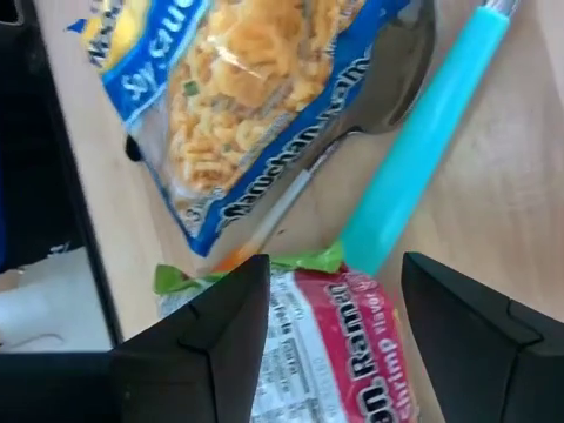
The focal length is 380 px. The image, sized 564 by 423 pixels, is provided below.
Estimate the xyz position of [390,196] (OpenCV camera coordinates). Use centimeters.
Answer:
(3.7, -0.5, 12.7)

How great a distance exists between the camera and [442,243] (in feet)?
0.429

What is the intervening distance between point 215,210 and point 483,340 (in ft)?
0.330

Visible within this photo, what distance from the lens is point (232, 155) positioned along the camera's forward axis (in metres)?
0.126

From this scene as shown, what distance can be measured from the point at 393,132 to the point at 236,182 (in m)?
0.058

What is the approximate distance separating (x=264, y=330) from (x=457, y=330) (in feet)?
0.154

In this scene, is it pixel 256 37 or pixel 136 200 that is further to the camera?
pixel 136 200

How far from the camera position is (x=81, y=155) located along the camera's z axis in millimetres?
271

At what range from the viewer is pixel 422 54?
0.124 meters

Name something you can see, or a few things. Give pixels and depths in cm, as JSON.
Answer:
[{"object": "teal-handled spoon", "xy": [421, 134], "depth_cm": 11.8}, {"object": "blue packet", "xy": [227, 118], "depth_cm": 12.0}]

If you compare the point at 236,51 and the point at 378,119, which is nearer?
the point at 236,51

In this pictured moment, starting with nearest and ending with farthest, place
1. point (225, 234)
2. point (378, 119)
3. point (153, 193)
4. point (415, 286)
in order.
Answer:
point (415, 286), point (378, 119), point (225, 234), point (153, 193)

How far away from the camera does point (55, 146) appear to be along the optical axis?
0.943 ft

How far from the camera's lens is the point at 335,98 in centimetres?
11.1

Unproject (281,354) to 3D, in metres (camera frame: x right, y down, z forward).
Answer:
(0.000, 0.042, 0.113)

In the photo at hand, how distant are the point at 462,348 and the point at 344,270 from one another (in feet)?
0.194

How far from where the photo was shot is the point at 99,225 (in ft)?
0.892

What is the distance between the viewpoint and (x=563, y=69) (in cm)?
10.2
